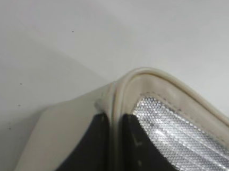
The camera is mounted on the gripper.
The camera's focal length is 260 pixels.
- pixel [150, 11] vs pixel [136, 159] depth delta: 22.1 cm
- pixel [222, 13] vs pixel [2, 55] depth delta: 12.0 cm
- pixel [149, 18] vs pixel [50, 11] depth delta: 4.6 cm
- range to pixel [194, 50]: 31.9 cm
